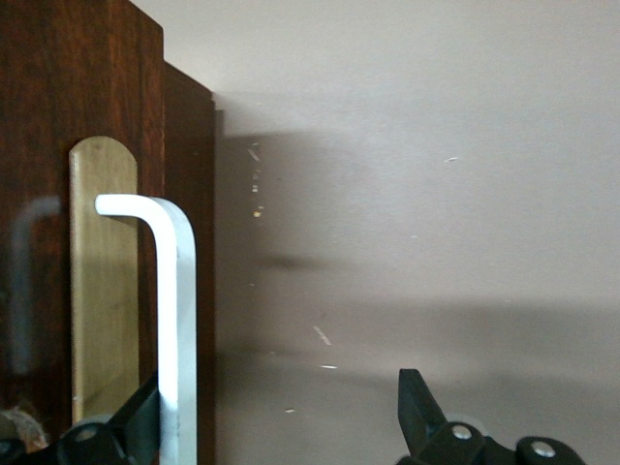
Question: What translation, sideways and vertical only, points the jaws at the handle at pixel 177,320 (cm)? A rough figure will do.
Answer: 4cm to the left, then 4cm up

